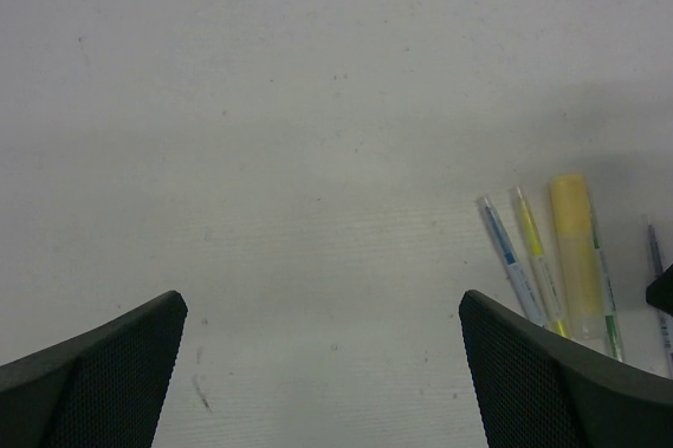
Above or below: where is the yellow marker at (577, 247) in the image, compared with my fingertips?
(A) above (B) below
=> (A)
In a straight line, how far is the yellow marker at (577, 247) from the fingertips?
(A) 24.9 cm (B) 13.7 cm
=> (A)
